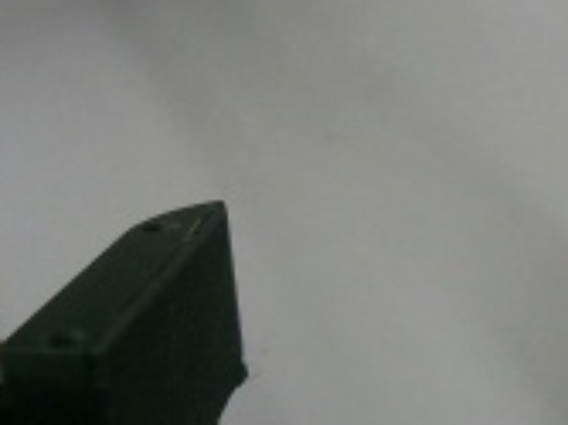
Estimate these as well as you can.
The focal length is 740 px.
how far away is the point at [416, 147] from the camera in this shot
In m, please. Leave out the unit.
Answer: 0.192
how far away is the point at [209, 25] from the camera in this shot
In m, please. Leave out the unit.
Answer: 0.256
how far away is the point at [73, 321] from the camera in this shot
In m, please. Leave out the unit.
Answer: 0.077
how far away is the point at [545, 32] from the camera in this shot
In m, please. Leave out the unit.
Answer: 0.192
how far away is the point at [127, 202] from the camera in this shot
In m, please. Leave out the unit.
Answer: 0.230
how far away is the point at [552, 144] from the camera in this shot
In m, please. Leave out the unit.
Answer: 0.173
